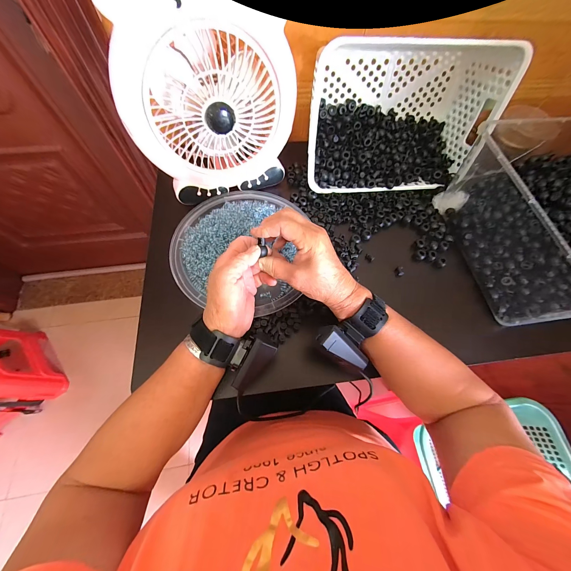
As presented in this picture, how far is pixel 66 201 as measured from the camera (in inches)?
31.85

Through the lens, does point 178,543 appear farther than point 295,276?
No

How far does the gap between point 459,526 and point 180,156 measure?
0.514 meters

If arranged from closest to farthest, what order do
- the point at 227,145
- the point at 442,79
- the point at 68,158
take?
1. the point at 227,145
2. the point at 442,79
3. the point at 68,158

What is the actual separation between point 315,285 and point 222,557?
23.1 centimetres

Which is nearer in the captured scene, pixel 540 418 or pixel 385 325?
pixel 385 325

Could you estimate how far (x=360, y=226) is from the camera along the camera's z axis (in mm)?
441

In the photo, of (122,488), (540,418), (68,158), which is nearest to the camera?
(122,488)

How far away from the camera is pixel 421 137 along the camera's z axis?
0.502 m

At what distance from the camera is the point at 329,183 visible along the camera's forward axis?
17.96 inches

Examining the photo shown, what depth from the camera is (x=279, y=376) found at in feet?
1.140

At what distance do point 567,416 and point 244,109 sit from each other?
111.5cm

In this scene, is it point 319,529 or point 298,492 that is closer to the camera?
point 319,529

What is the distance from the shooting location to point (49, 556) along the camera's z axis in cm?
19.7

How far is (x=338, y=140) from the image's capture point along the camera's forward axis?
454 millimetres

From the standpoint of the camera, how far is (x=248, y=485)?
0.213 meters

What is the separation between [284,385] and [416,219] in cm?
38.0

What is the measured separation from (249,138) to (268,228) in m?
0.210

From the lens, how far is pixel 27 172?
0.721 metres

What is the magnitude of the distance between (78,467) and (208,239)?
1.011 feet

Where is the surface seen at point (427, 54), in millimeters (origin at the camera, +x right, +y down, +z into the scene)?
(242, -395, 417)

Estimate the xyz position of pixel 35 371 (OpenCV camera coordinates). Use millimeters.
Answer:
(-952, 328, 930)

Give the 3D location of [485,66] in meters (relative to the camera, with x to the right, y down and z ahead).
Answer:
(0.332, -0.364, 0.405)
